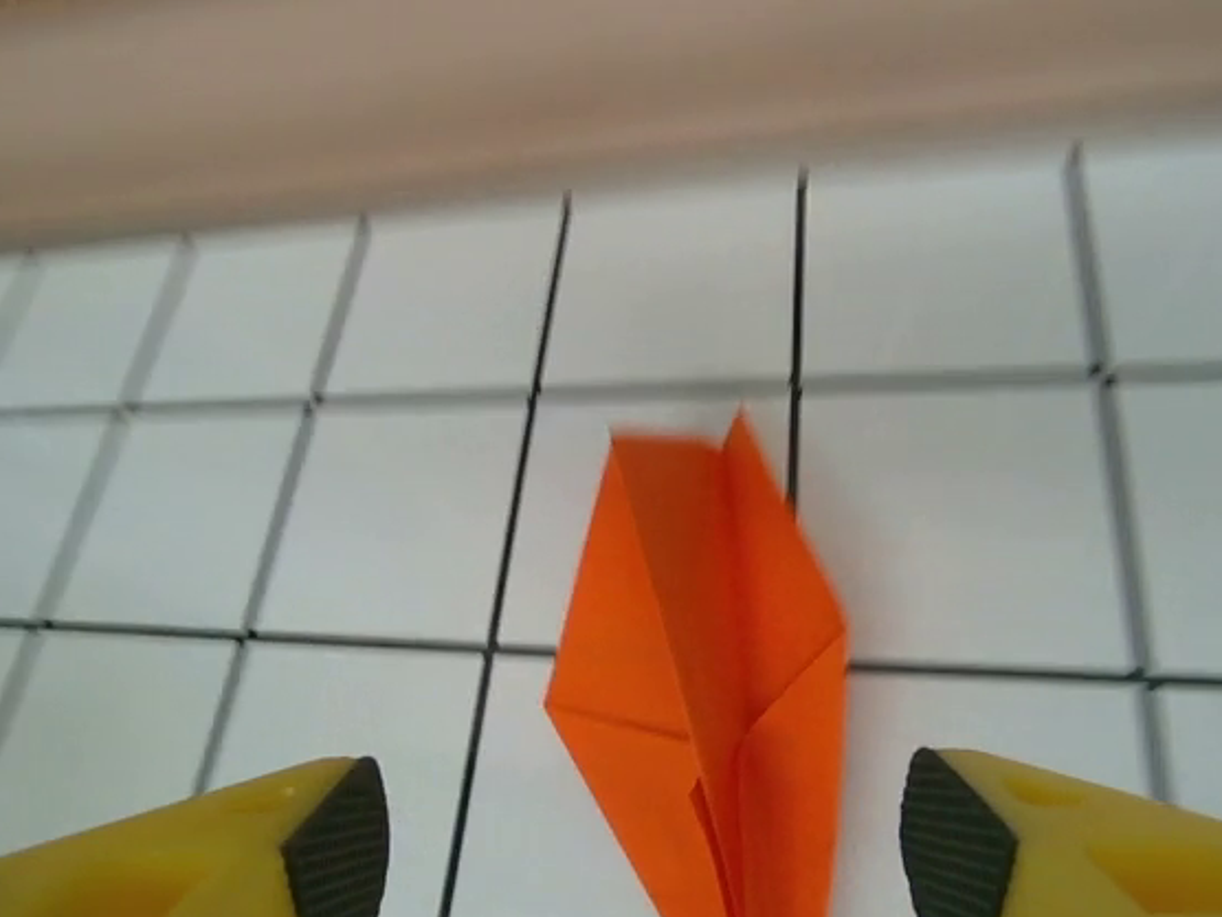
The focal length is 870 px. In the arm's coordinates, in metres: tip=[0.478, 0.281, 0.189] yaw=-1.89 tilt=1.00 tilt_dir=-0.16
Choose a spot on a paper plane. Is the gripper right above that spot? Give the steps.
Paper plane: at (713, 702)
Going straight down, the gripper lands at: (796, 900)
Gap right in the picture ~ -0.018 m
Gap up in the picture ~ 0.054 m
Picture right, in the arm's axes = (cos(yaw), sin(yaw)) = (cos(-1.89), sin(-1.89)) = (-0.314, -0.949)
Picture up, in the arm's axes = (-sin(yaw), cos(yaw)) = (0.949, -0.314)
Move = gap right * picture right + gap up * picture up = -0.018 * (-0.314, -0.949) + 0.054 * (0.949, -0.314) = (0.057, 0.000) m
Goal = tip + move = (0.478, 0.281) + (0.057, 0.000) = (0.535, 0.281) m
Distance to move = sqrt(0.057**2 + 0.000**2) = 0.057 m
Lined up (within 0.02 m)? 0.057 >= 0.02, so no
